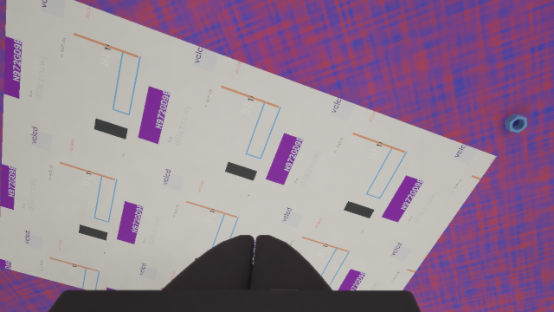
(1) What's the left-right and up-down distance between where the gripper is pointing and the nut? Use a full sentence.
Solution: You point straight at the nut after moving 154 mm right and 16 mm up.
(2) Tell me which is closer to the gripper: the sheet of paper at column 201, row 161 or the point at column 518, row 94. Use a full sentence.
Solution: Out of the sheet of paper and the point at column 518, row 94, the TCP is closer to the sheet of paper.
(3) quick one: wrist camera frame, up or down for the fingers to point at the point at column 353, row 61
Use a full sentence.
Solution: For pointing at the point at column 353, row 61, the required shift in the wrist image is up.
(4) To aim straight at the point at column 541, row 34, how far up or down in the gripper's own frame should the gripper travel? Use a full sentence.
Solution: In the wrist view, the vertical jog that puts the tool tip in line with the point at column 541, row 34 is 67 mm up.
(5) What depth would a depth sensor at the camera report for the nut? Use a full sentence.
Solution: In this image, the depth of the nut is roughly 210 mm.
(6) Distance of the point at column 353, row 61 from the lens? Use a full sentence.
Solution: The camera sees the point at column 353, row 61 at a depth of 199 mm.
